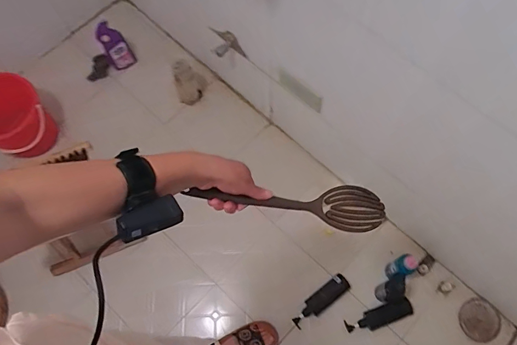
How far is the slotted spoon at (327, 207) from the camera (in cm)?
62.8
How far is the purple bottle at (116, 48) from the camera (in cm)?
139.3
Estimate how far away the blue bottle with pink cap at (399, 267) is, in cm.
128.0
